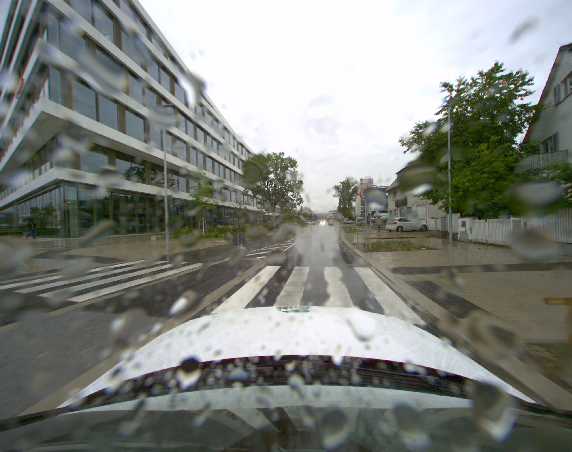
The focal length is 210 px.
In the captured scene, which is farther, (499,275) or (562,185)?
(562,185)

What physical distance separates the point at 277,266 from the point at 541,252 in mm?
9648

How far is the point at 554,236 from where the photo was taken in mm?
7567

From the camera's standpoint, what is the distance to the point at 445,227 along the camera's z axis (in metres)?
14.8

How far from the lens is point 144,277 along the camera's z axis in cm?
581

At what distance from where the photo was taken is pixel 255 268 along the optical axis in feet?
22.3

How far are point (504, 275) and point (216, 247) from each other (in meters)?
15.5

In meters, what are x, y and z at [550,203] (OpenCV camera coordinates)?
(8.59, -0.69, 7.05)

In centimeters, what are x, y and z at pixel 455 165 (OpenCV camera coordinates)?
(954, -334, 1231)

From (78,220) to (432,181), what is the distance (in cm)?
3138

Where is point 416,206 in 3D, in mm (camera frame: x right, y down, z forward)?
(16018, -2270, 27037)

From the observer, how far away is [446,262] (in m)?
6.99

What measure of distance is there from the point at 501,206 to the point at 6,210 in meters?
66.8

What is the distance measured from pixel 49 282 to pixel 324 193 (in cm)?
1088

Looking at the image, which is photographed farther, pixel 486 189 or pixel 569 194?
pixel 486 189

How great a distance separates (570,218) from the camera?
7053mm

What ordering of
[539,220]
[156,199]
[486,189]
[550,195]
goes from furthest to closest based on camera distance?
[156,199], [486,189], [539,220], [550,195]

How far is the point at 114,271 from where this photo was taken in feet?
21.9

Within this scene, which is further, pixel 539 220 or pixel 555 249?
pixel 539 220

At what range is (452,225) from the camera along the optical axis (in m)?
12.9

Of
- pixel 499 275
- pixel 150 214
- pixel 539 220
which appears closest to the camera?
pixel 499 275

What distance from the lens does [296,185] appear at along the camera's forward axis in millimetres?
35357

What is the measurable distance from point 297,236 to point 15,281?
1641cm
